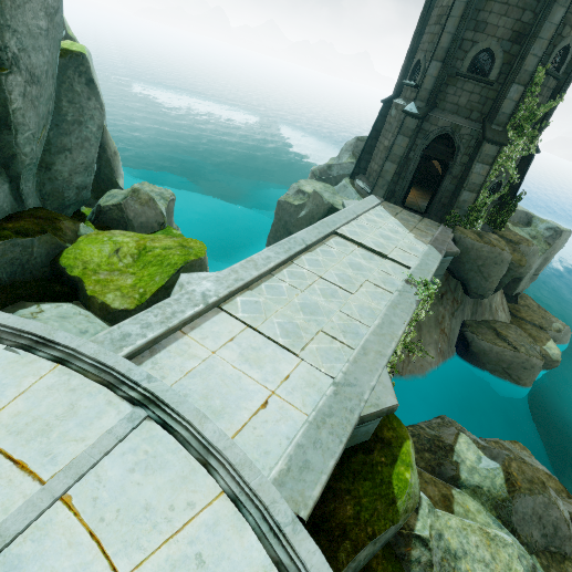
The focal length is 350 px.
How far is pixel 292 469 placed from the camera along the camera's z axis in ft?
15.5

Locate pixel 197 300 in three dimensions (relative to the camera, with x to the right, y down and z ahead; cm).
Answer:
(-176, 28, 716)

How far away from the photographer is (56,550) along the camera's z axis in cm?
367

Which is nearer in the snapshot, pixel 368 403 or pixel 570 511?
pixel 368 403

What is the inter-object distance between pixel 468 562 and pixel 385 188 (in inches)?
550

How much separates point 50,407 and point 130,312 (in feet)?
9.83

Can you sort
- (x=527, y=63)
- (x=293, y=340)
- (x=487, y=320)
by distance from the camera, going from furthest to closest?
1. (x=487, y=320)
2. (x=527, y=63)
3. (x=293, y=340)

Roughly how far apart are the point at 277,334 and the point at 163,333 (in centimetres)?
216

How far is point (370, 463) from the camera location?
6.43 meters

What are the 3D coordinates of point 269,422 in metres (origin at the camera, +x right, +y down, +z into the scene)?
(-0.25, 2.10, 5.52)

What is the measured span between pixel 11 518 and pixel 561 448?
29.7 m

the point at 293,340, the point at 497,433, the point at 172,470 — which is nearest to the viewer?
the point at 172,470

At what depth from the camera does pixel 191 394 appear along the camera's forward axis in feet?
18.4

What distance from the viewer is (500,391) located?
53.4ft

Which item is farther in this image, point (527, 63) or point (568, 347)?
point (568, 347)

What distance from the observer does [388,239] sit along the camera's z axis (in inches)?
500

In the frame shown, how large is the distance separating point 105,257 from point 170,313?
2.85m

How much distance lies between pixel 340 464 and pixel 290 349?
220cm

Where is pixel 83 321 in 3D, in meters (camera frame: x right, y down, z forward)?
(-3.91, 0.68, 7.03)

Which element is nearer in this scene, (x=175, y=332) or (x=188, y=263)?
(x=175, y=332)

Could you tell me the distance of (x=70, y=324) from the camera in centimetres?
677

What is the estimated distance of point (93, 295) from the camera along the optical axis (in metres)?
7.48

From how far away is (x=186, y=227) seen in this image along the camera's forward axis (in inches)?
970
